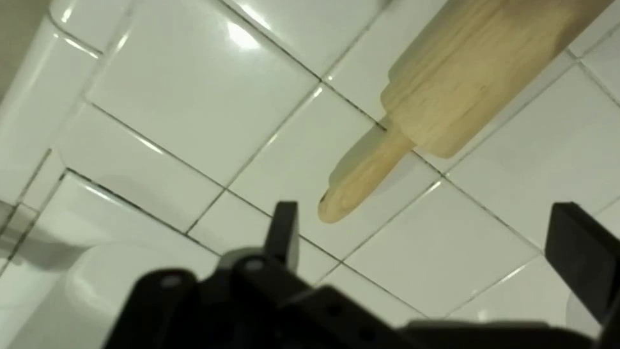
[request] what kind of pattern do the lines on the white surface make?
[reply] they make a grid of tile joints, with thin dark grout lines between the tiles.
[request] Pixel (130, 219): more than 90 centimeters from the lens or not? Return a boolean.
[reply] False
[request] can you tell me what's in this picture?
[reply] a wooden rolling pin lies on a shiny white tiled surface, with the black parts of a gripper along the bottom and right of the view.
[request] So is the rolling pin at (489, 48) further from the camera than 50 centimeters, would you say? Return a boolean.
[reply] False
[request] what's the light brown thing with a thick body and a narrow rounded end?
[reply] it's a rolling pin.
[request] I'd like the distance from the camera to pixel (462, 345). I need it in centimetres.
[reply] About 8.9 centimeters.
